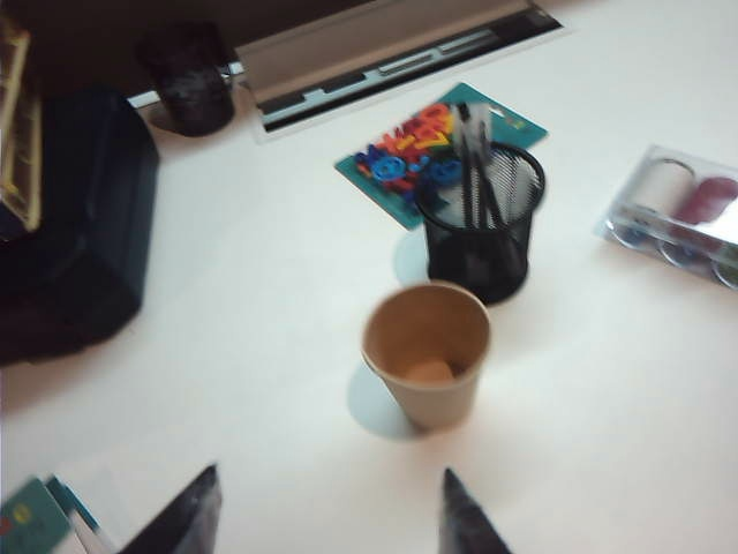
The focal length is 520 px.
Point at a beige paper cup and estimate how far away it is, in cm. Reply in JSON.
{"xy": [427, 352], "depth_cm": 37.6}
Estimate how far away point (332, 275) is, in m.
0.459
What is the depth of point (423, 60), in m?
0.631
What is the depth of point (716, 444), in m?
0.329
